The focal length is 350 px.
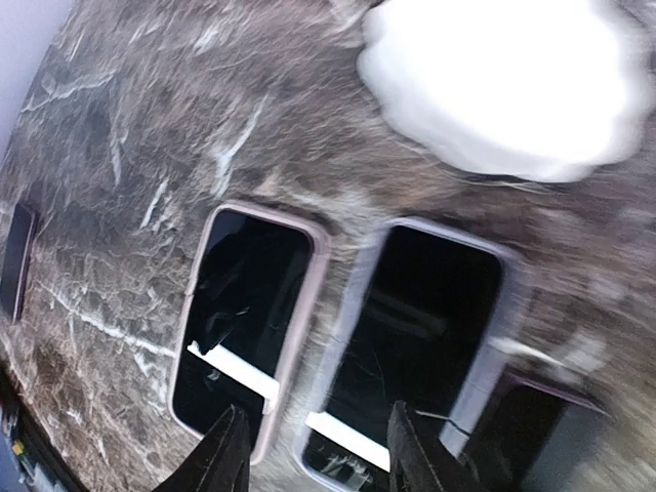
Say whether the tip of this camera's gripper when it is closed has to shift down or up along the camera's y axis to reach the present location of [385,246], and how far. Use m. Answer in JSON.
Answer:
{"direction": "up", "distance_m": 0.052}

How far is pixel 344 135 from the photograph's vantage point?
0.201 m

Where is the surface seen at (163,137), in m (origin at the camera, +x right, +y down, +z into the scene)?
(-0.121, -0.085, 0.248)

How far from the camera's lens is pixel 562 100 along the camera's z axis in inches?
5.36

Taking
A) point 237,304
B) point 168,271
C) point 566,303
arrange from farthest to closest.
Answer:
1. point 168,271
2. point 237,304
3. point 566,303

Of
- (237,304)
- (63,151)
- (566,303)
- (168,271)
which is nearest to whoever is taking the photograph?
(566,303)

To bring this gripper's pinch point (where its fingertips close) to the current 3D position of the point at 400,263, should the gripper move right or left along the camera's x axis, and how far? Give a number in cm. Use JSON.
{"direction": "right", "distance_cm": 4.2}

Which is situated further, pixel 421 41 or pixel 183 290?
pixel 183 290

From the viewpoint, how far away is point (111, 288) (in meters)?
0.249

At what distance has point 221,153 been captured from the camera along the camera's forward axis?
0.227 meters

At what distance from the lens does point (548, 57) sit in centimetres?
13.8

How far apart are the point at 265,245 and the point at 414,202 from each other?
0.089 meters

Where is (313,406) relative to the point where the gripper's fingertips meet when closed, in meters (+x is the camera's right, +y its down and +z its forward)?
(-0.003, 0.039, 0.092)

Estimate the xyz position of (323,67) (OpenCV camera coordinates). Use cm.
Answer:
(0.3, -11.8, 21.1)

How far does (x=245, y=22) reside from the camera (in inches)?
9.38

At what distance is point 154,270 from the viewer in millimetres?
235

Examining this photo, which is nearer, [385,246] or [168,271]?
[385,246]

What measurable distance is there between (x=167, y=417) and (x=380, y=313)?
0.174 m

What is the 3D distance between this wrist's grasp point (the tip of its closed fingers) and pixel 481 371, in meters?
0.108

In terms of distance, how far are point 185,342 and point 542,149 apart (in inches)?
9.43

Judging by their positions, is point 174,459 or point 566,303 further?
point 174,459

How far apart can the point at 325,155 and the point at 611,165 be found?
173 mm

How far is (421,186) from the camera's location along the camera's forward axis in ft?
0.604

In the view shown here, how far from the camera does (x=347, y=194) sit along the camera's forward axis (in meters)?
0.197

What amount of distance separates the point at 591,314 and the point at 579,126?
3.85 inches

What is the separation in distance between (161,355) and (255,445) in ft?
0.302

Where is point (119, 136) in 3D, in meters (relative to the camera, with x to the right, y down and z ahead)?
(-0.177, -0.098, 0.268)
